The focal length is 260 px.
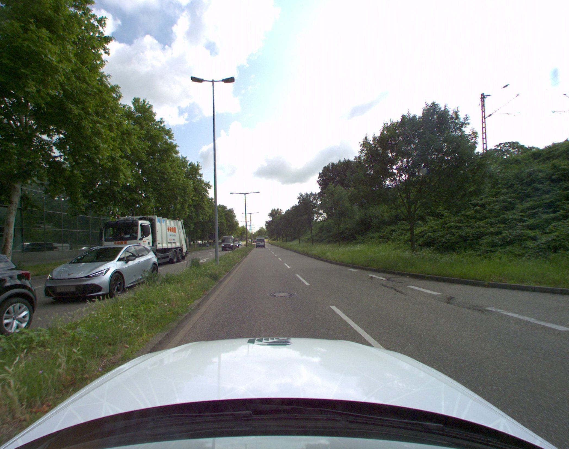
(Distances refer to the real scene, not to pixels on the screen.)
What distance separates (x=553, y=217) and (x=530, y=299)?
431 inches

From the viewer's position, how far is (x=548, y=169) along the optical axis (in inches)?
687

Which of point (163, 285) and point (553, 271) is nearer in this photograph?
point (163, 285)

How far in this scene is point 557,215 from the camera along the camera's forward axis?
14413mm

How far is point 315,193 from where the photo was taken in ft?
154

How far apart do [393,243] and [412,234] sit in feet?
6.26

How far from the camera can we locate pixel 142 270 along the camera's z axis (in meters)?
9.00

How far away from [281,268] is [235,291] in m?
6.83

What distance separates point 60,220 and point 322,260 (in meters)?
44.3

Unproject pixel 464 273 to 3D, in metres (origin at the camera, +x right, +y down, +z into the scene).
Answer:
(6.52, 1.80, 10.10)

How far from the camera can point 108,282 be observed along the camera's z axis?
7.86m

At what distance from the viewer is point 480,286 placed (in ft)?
28.5

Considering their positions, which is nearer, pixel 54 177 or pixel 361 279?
pixel 361 279

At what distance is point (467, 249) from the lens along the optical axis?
14.5 m

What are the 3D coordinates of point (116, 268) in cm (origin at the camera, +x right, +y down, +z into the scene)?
(-536, 138, 801)

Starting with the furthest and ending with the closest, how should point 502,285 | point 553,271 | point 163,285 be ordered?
point 553,271 → point 502,285 → point 163,285

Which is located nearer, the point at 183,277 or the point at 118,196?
the point at 183,277

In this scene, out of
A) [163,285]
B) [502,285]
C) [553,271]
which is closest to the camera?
[163,285]

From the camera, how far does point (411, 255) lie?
1634 centimetres

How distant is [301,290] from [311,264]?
919cm

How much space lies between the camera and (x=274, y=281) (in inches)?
390

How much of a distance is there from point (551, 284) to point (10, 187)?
94.1 feet

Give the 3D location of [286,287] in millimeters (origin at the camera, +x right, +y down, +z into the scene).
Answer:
(33, 2077, 8786)
